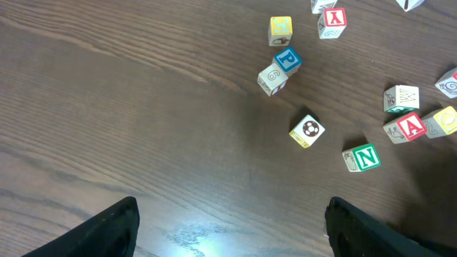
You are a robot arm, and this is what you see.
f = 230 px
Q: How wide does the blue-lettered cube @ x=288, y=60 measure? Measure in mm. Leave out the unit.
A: 34
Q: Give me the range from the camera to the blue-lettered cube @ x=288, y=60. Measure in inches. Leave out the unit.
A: 12.7
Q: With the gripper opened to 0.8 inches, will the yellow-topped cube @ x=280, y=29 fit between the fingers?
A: no
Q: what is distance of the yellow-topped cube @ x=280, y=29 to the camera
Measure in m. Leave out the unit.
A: 0.334
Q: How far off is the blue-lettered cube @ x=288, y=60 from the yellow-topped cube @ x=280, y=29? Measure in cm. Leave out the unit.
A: 5.0
